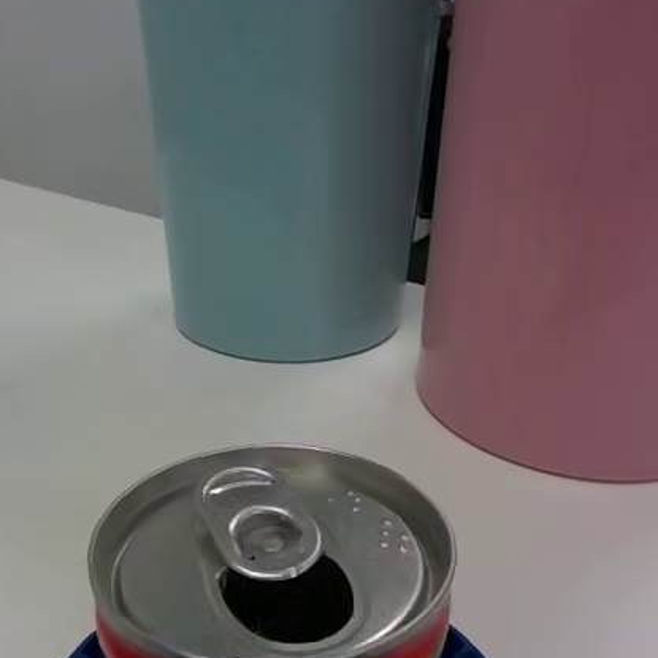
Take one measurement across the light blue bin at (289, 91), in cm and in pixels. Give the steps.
True span: about 13.8 cm
Edges: (156, 133), (422, 133)
Span in the image = 422 - 156 = 266 px
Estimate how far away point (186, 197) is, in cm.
32.7
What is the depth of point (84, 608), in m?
0.21
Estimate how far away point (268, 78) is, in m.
0.28
